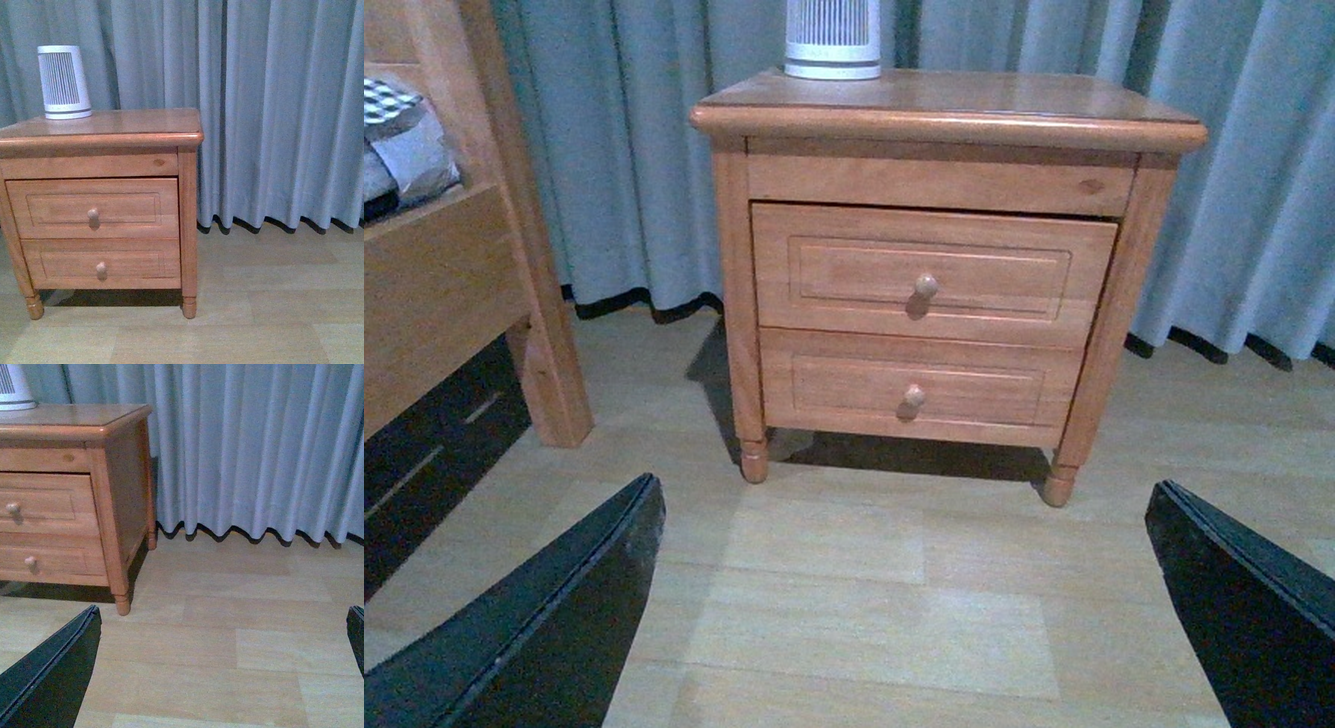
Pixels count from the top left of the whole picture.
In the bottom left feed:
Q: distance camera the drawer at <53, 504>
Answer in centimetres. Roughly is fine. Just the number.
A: 69
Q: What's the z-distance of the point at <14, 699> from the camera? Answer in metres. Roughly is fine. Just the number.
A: 0.06
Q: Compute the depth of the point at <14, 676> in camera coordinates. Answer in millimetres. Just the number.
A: 71
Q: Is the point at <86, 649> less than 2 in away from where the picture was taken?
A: No.
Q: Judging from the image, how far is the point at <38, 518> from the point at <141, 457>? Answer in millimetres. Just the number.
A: 356
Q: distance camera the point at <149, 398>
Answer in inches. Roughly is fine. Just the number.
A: 38
